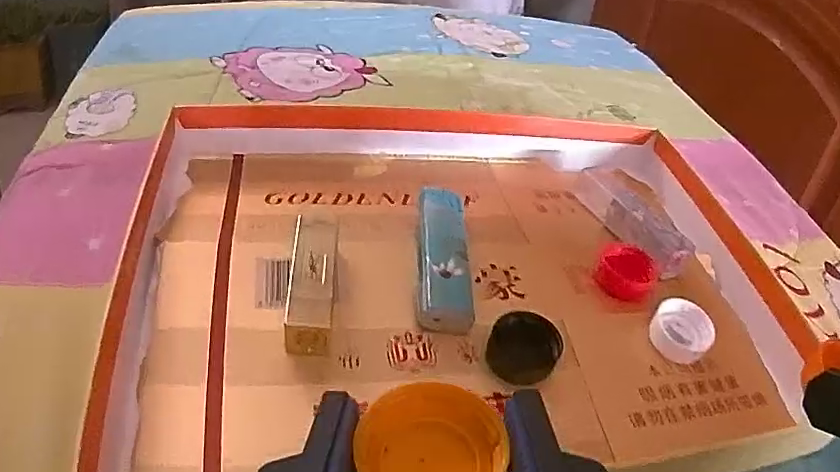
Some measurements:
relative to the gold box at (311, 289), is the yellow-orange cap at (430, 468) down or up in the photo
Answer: down
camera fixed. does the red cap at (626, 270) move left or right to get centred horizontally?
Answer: left
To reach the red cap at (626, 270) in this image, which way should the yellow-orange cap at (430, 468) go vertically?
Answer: up
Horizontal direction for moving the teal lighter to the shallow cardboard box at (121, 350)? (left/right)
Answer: left
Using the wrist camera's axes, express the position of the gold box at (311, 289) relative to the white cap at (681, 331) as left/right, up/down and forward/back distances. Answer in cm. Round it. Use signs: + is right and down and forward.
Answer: [-16, -2, -3]
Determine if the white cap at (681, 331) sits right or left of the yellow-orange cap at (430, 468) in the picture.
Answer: right
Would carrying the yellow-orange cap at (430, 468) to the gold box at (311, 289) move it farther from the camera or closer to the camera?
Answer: farther
